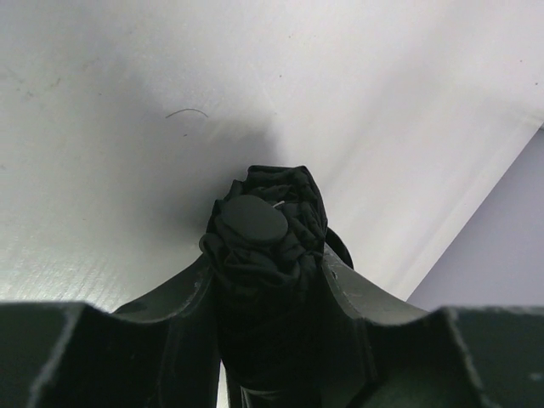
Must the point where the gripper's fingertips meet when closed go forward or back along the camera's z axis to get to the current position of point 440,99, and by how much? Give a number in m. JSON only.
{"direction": "forward", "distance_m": 0.088}

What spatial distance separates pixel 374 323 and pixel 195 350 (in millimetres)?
43

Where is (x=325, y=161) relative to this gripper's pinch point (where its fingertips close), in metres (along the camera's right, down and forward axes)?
(0.028, -0.040, 0.026)

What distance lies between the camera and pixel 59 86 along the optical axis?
0.076 metres

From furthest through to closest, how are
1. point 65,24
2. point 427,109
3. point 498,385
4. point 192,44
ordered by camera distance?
point 427,109, point 192,44, point 65,24, point 498,385

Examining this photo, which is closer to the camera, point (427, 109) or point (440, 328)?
point (440, 328)

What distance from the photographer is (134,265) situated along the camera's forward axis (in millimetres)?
122

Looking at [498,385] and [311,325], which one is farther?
[311,325]

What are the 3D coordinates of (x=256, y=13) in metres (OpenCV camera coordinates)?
(-0.006, -0.057, 0.100)

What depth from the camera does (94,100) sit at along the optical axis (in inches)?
3.24

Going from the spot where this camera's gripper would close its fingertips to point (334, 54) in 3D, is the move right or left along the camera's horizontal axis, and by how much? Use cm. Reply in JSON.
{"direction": "right", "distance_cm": 2.6}

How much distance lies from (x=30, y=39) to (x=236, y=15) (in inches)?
2.08

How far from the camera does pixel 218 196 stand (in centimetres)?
13.4

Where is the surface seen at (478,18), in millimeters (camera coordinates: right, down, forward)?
(127, -115, 205)

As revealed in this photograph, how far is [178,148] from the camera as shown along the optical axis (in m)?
0.108

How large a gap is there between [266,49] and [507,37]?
253 millimetres

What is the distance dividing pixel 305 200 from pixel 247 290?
0.043 metres

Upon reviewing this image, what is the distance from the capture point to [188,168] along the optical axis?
115 mm

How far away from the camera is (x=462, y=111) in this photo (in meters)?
0.286

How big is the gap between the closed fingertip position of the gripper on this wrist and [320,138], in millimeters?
56

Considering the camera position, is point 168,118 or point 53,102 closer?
point 53,102

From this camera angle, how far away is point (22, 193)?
0.271 feet

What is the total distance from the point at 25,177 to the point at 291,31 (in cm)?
9.1

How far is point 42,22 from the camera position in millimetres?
68

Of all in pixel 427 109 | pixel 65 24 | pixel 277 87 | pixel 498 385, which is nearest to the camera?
pixel 498 385

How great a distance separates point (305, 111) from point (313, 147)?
2.3cm

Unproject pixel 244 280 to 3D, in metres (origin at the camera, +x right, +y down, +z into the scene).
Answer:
(-0.009, 0.024, 0.100)
